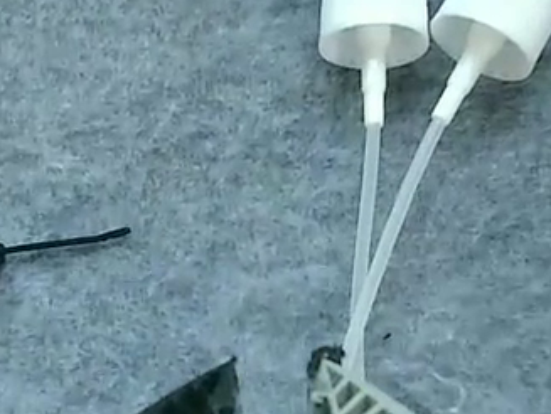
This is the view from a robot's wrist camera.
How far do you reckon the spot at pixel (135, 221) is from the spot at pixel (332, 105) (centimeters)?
about 5 centimeters
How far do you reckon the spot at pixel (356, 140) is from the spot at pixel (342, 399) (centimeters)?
about 7 centimeters
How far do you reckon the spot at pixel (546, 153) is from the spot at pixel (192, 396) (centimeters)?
about 9 centimeters
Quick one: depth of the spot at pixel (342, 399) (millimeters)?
about 123 millimeters
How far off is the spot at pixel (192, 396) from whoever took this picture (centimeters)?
about 12 centimeters
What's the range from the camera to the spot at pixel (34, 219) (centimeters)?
about 18 centimeters
